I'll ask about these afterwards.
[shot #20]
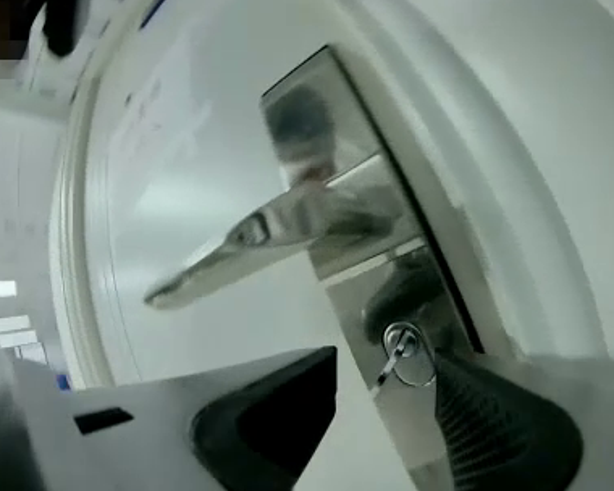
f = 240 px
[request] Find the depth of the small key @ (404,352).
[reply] Roughly 116 millimeters
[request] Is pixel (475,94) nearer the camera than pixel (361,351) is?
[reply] Yes
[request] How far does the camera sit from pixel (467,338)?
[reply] Roughly 97 millimeters
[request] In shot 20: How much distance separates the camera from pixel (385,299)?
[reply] Roughly 121 millimeters
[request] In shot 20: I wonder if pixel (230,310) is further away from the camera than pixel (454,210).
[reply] Yes
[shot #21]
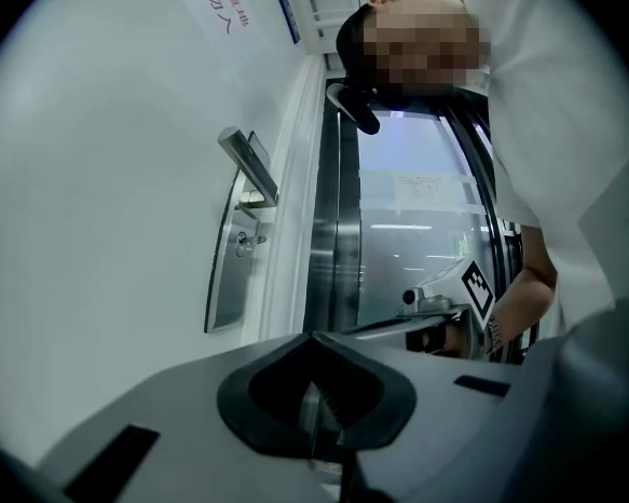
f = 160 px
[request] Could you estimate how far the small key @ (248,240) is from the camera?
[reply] Roughly 241 millimeters
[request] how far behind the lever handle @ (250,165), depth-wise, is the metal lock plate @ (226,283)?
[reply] Roughly 46 millimeters
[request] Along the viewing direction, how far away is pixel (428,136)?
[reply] Roughly 776 millimeters
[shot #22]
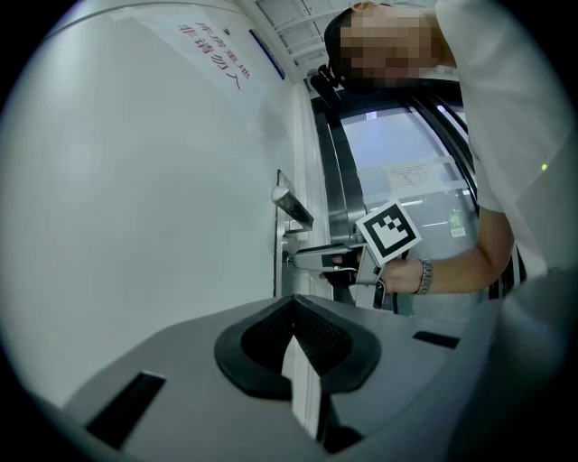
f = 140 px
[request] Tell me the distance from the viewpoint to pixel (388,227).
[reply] Roughly 142 millimeters
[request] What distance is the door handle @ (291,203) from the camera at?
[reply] Roughly 168 millimeters
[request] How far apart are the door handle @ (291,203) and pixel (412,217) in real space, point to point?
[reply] Roughly 738 millimeters
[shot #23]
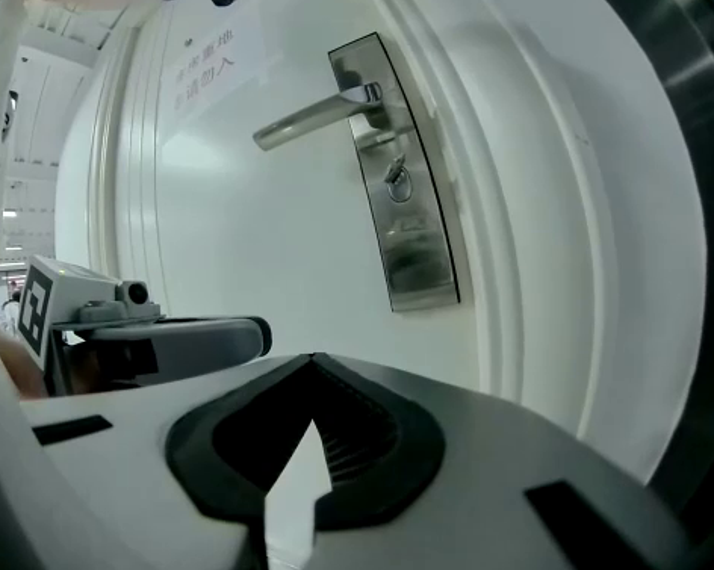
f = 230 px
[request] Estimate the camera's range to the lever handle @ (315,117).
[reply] Roughly 158 millimeters
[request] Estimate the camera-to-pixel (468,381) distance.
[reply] Roughly 229 millimeters
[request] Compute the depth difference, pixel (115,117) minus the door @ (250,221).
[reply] Roughly 84 millimeters
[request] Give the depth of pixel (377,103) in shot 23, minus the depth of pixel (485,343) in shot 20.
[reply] 57 millimeters
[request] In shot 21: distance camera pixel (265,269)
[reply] Roughly 280 millimeters
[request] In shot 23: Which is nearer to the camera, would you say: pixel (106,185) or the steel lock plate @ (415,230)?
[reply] The steel lock plate @ (415,230)
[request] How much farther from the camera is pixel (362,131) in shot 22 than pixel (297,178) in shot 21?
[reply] 453 millimeters
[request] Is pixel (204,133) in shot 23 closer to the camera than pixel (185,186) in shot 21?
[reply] No
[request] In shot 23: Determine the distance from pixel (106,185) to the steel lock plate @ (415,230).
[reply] Roughly 834 millimeters
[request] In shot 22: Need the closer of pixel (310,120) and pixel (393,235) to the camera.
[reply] Pixel (393,235)
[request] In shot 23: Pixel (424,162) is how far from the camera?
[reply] Roughly 195 millimeters
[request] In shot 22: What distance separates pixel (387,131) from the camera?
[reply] Roughly 725 millimeters
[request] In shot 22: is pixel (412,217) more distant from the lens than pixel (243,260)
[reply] Yes
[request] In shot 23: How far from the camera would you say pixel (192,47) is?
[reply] Roughly 245 millimeters
